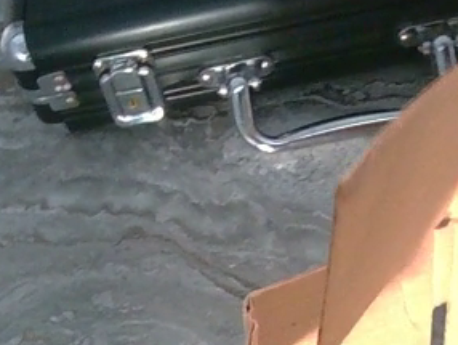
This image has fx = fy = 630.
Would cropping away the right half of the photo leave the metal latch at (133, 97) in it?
yes

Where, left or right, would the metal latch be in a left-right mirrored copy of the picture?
right

